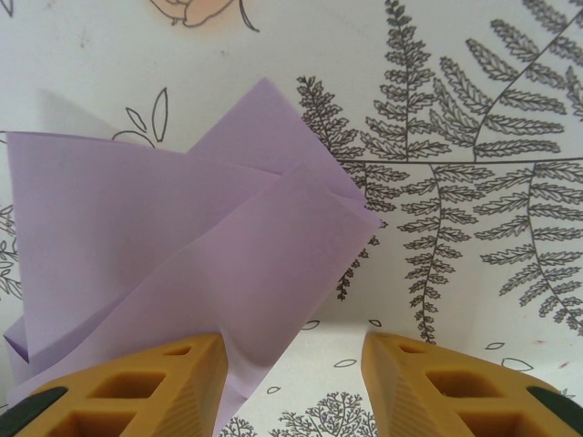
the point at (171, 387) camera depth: 65 millimetres
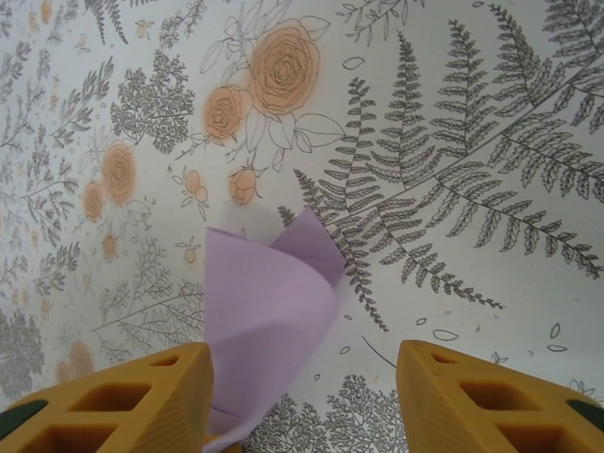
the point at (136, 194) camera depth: 240 millimetres
